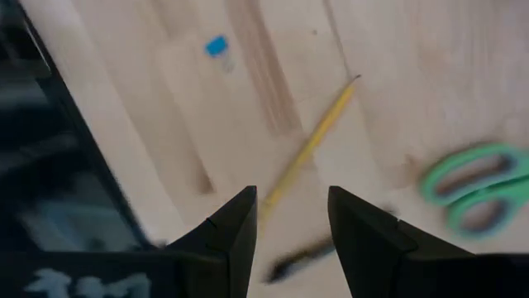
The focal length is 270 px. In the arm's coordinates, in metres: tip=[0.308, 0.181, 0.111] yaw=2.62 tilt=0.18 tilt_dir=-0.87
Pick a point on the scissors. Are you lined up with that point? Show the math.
Scissors: pixel (500, 187)
Going straight down, the gripper lands at: (302, 132)
Offset right in the image ≈ 0.152 m
Offset up in the image ≈ -0.036 m
Image right, in the arm's axes = (cos(yaw), sin(yaw)) = (cos(2.62), sin(2.62)) = (-0.867, 0.498)
Image up, in the arm's axes = (-sin(yaw), cos(yaw)) = (-0.498, -0.867)
Move = offset right × image right + offset up × image up = 0.152 × (-0.867, 0.498) + (-0.036) × (-0.498, -0.867) = (-0.114, 0.107) m
Goal = tip + move = (0.308, 0.181) + (-0.114, 0.107) = (0.194, 0.288) m
Length of the move = √((-0.114)² + 0.107²) = 0.156 m
Lined up (within 0.02 m)? 0.156 ≥ 0.02, so no
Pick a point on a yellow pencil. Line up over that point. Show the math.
Yellow pencil: pixel (270, 201)
Going straight down, the gripper lands at: (302, 132)
Offset right in the image ≈ -0.025 m
Offset up in the image ≈ -0.064 m
Image right, in the arm's axes = (cos(yaw), sin(yaw)) = (cos(2.62), sin(2.62)) = (-0.867, 0.498)
Image up, in the arm's axes = (-sin(yaw), cos(yaw)) = (-0.498, -0.867)
Move = offset right × image right + offset up × image up = -0.025 × (-0.867, 0.498) + (-0.064) × (-0.498, -0.867) = (0.054, 0.043) m
Goal = tip + move = (0.308, 0.181) + (0.054, 0.043) = (0.362, 0.224) m
Length of the move = √(0.054² + 0.043²) = 0.069 m
Lined up already (within 0.02 m)? 0.069 ≥ 0.02, so no
